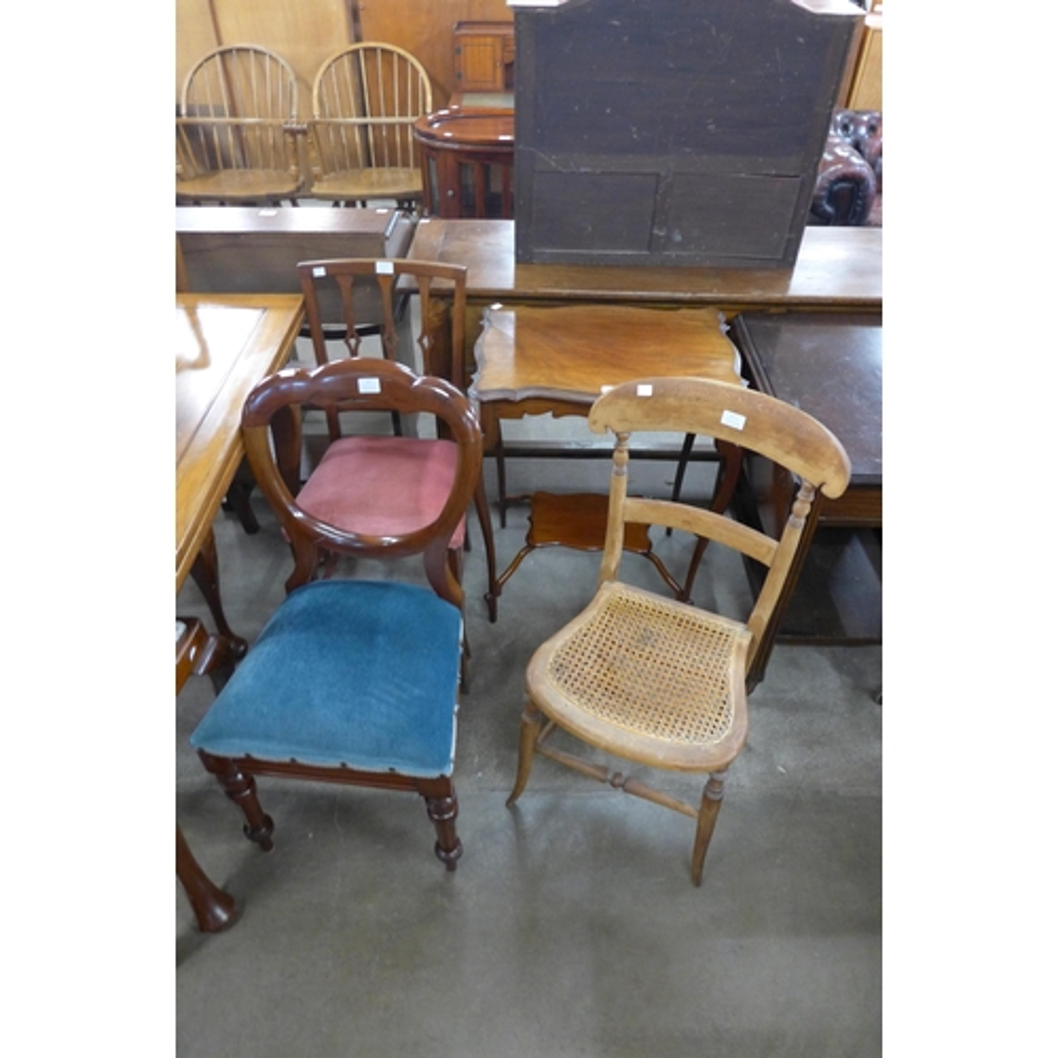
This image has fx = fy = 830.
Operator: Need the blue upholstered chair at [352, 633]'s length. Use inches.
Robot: ~31 inches
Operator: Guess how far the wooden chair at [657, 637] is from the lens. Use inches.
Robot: ~57 inches
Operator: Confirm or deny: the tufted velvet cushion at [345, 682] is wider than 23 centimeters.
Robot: yes
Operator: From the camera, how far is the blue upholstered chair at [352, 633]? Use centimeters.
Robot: ~139 centimeters
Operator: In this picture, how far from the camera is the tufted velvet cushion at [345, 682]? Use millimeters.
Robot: ~1323 millimeters
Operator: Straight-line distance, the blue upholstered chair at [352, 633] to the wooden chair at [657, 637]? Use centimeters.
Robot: ~53 centimeters
